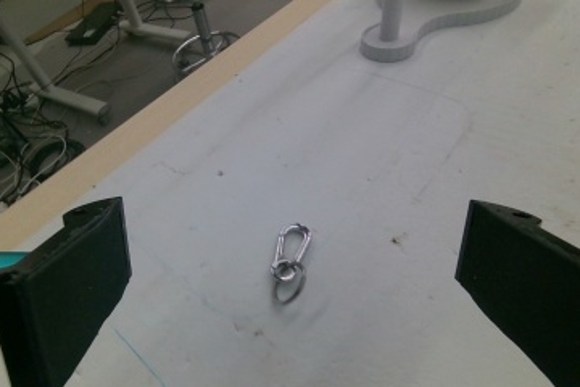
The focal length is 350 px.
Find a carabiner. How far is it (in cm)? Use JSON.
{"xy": [282, 270], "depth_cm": 24.2}
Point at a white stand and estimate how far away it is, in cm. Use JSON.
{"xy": [392, 37], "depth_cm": 37.1}
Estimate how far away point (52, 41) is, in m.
2.000
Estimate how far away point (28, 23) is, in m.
1.503
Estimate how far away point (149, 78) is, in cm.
160.1
